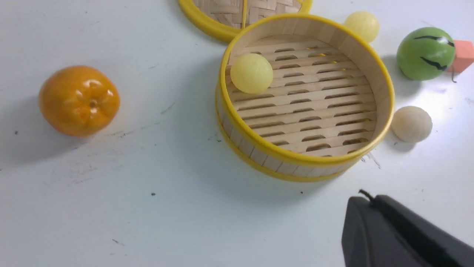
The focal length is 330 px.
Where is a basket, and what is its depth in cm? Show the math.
Location: (301, 129)
Edges: (219, 79), (392, 118)
Size in pixels = sqrt((392 - 219)**2 + (118 - 79)**2) = 177 px
True size ~ 21.1 cm
Distance = focal length * true size / size in pixels = 330 * 21.1 / 177 = 39.3 cm
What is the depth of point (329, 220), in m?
0.404
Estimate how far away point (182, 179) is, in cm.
40.3
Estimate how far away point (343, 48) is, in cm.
46.3
